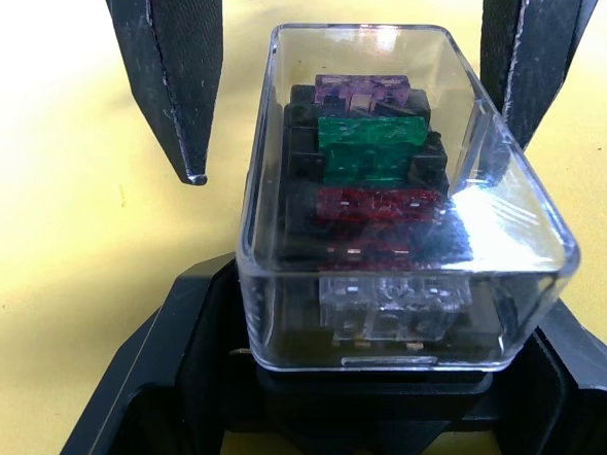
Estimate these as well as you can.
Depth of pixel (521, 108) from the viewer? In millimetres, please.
76

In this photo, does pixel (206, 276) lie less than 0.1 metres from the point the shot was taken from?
Yes

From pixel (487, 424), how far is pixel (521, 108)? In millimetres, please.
58

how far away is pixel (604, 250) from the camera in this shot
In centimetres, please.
10.3

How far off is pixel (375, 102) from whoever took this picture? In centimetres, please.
8.0

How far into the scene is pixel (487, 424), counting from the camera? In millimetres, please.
70

